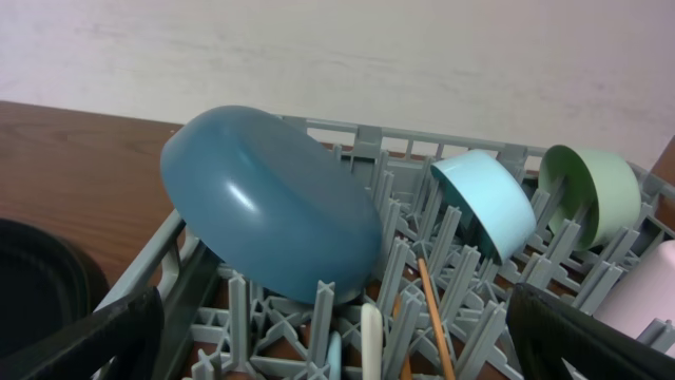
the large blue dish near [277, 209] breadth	0.17 metres
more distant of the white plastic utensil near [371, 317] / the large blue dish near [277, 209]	the white plastic utensil
